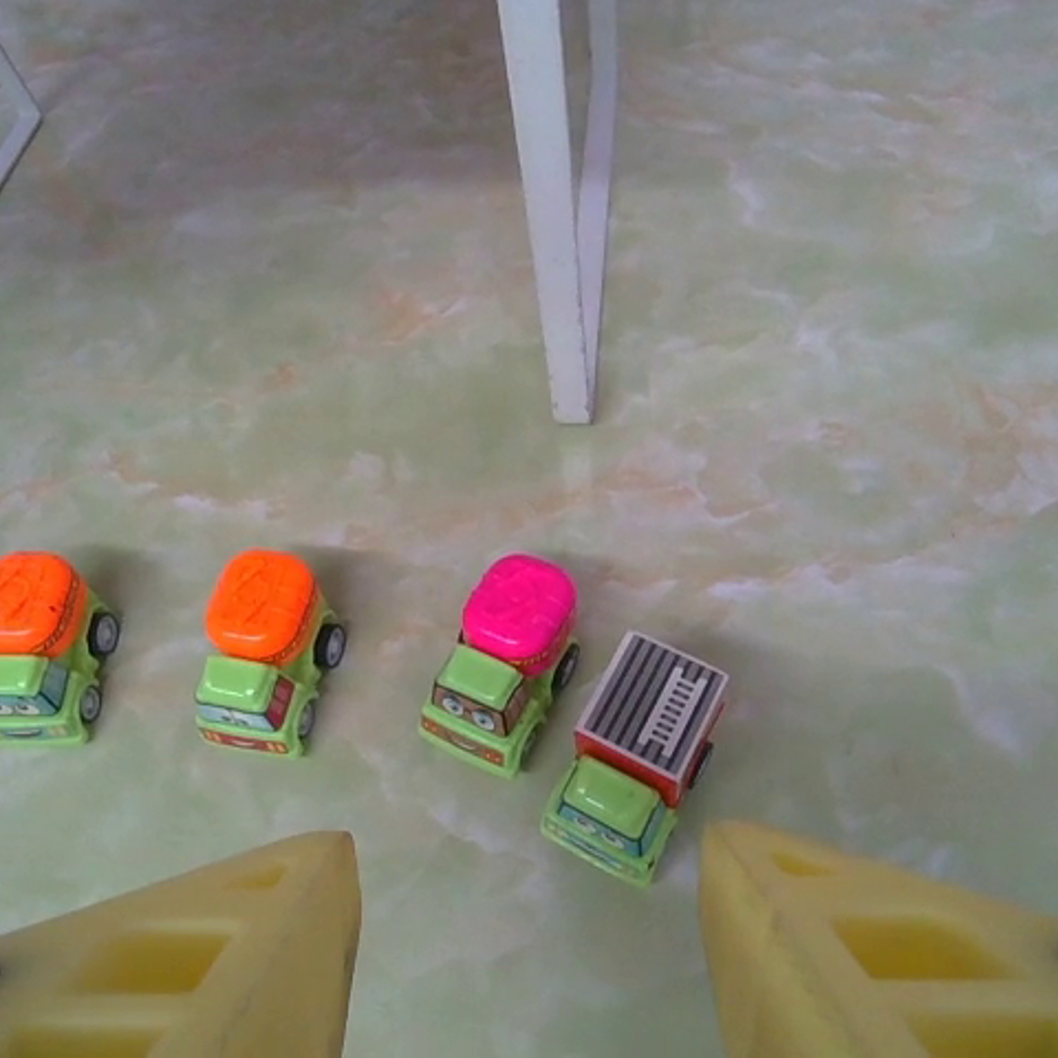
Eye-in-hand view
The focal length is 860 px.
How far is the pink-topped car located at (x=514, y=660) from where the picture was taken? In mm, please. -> 213mm
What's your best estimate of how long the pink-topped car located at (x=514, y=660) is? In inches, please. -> 2.2in
